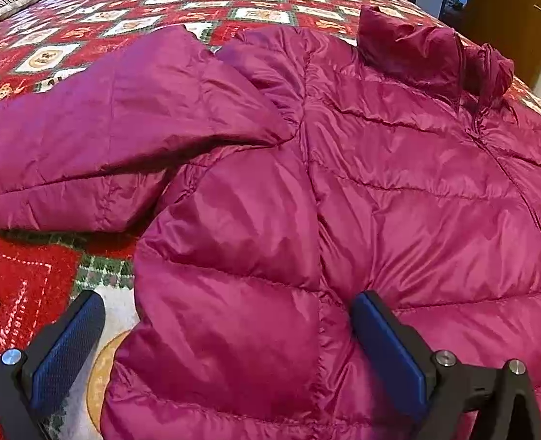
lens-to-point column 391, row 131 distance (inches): 7
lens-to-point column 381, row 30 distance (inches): 9
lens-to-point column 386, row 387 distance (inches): 3
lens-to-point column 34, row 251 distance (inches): 4
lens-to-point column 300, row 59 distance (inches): 8
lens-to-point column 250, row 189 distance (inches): 5
